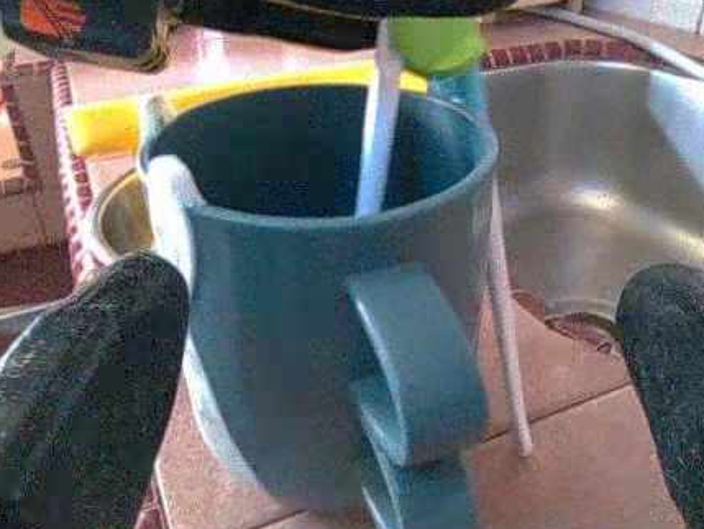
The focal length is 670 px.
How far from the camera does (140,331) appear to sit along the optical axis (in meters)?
0.08

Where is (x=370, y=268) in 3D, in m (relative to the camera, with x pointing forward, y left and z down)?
(0.123, -0.003, 0.001)

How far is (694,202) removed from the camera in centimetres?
53.3

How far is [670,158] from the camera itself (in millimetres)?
546

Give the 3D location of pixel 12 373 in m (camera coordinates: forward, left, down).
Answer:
(0.065, 0.033, 0.011)

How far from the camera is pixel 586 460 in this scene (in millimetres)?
186

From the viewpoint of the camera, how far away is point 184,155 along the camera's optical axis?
6.63 inches

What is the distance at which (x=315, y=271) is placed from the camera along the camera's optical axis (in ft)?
0.40

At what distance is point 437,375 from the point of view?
0.11m

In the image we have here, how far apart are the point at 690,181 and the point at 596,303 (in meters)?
0.13

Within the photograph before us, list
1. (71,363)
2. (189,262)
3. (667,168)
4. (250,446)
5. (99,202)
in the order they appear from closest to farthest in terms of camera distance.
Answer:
(71,363)
(189,262)
(250,446)
(99,202)
(667,168)

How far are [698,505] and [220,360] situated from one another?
0.10 metres

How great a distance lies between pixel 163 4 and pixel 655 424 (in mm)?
106

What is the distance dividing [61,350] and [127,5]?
71 millimetres

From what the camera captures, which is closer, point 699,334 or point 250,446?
point 699,334

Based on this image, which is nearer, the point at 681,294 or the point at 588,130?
the point at 681,294

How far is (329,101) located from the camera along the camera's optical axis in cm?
18.3

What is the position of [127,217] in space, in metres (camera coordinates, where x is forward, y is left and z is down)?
(0.273, 0.093, -0.019)

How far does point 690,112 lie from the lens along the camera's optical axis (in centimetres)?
51.6

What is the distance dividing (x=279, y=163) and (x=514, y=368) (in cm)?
8.9

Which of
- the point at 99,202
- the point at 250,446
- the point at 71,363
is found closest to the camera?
the point at 71,363

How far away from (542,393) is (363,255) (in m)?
0.12

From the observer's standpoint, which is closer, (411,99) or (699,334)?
(699,334)
